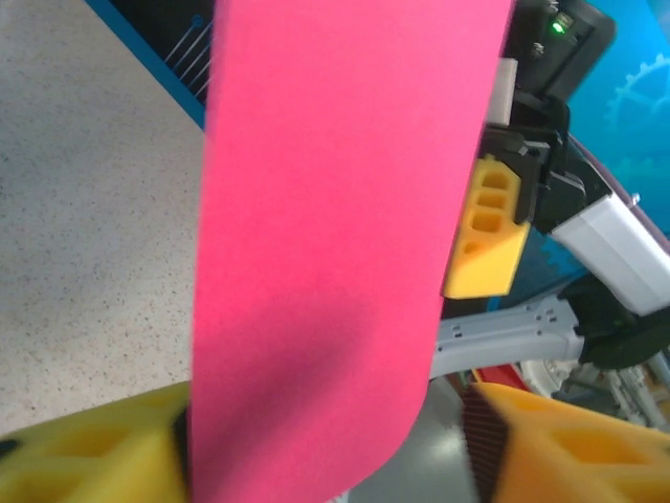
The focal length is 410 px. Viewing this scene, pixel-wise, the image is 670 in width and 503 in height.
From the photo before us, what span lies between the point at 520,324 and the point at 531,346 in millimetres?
25

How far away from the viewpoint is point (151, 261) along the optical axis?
1.519 ft

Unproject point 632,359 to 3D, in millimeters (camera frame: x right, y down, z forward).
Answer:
(307, 112, 416)

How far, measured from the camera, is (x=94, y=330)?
1.229 feet

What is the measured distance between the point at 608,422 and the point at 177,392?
0.079 meters

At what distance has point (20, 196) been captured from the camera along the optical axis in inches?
15.14

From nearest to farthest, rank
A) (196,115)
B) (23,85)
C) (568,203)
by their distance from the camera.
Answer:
1. (568,203)
2. (23,85)
3. (196,115)

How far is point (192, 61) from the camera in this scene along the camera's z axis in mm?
701

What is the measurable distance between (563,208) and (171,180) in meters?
0.476

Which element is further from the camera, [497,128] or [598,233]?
[598,233]

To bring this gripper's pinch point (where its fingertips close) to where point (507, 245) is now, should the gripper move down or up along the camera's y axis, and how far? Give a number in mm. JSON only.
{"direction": "up", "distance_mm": 36}

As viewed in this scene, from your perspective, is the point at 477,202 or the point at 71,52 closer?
the point at 477,202

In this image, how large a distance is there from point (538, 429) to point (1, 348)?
1.267 feet

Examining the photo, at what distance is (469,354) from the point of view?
0.442 metres

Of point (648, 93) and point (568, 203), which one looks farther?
point (648, 93)

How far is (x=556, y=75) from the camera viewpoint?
9.45 inches

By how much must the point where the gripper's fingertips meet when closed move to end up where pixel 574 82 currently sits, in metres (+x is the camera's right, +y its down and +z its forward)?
(0.144, -0.137, 0.152)

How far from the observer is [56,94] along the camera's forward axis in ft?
1.571

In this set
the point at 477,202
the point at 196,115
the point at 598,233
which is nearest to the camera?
the point at 477,202

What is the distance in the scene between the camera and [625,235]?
33.0cm

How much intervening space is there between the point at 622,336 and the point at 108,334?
0.505 meters

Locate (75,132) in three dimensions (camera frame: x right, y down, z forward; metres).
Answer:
(-0.304, -0.139, 0.473)

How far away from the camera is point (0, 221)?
1.181 feet

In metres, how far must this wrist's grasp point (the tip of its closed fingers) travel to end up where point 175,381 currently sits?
0.370

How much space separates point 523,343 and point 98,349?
42.0cm

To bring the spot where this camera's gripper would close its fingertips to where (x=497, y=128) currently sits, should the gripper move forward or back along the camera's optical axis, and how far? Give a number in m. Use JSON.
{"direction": "forward", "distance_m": 0.100}

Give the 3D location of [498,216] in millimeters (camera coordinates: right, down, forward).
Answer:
(64, -14, 159)
